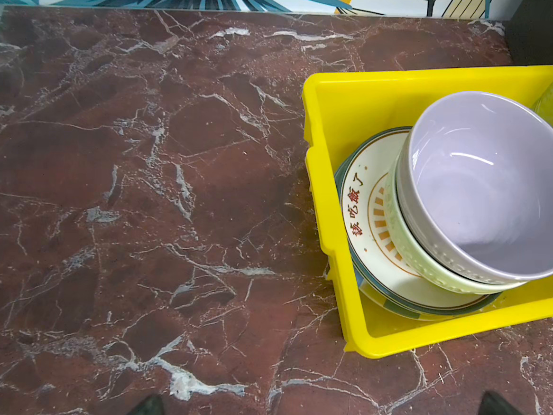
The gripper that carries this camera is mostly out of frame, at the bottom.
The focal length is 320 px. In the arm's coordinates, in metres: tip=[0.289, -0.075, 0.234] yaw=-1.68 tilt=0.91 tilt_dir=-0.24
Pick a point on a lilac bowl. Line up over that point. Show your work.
Lilac bowl: at (493, 188)
Spot straight below the gripper: (279, 393)
Offset right in the picture ≈ 0.194 m
Offset up in the picture ≈ 0.165 m
Picture right, in the arm's axes = (cos(yaw), sin(yaw)) = (cos(-1.68), sin(-1.68)) = (-0.109, -0.994)
Picture up, in the arm's axes = (-sin(yaw), cos(yaw)) = (0.994, -0.109)
Move = offset right * picture right + offset up * picture up = 0.194 * (-0.109, -0.994) + 0.165 * (0.994, -0.109) = (0.143, -0.211) m
New position = tip + move = (0.289, -0.075) + (0.143, -0.211) = (0.432, -0.286) m
Distance to move = sqrt(0.143^2 + (-0.211)^2) = 0.255 m
Lined up already (within 0.02 m)? 0.255 >= 0.02, so no
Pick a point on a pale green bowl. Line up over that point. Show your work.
Pale green bowl: at (418, 257)
Spot straight below the gripper: (279, 393)
Offset right in the picture ≈ 0.104 m
Offset up in the picture ≈ 0.094 m
Picture right, in the arm's axes = (cos(yaw), sin(yaw)) = (cos(-1.68), sin(-1.68)) = (-0.109, -0.994)
Picture up, in the arm's axes = (-sin(yaw), cos(yaw)) = (0.994, -0.109)
Move = offset right * picture right + offset up * picture up = 0.104 * (-0.109, -0.994) + 0.094 * (0.994, -0.109) = (0.082, -0.114) m
New position = tip + move = (0.289, -0.075) + (0.082, -0.114) = (0.371, -0.189) m
Distance to move = sqrt(0.082^2 + (-0.114)^2) = 0.140 m
Lined up already (within 0.02 m)? 0.140 >= 0.02, so no
